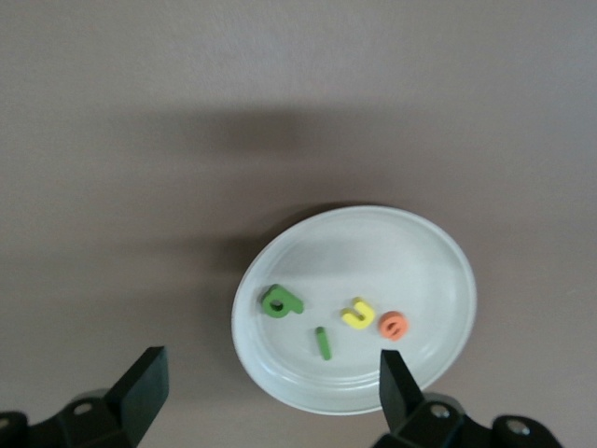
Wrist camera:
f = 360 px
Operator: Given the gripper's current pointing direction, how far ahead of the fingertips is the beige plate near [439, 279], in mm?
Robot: 137 mm
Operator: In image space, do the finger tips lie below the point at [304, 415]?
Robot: no
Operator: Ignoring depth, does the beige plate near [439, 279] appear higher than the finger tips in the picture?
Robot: yes
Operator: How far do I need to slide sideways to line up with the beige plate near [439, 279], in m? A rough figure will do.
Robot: right: 0.13 m
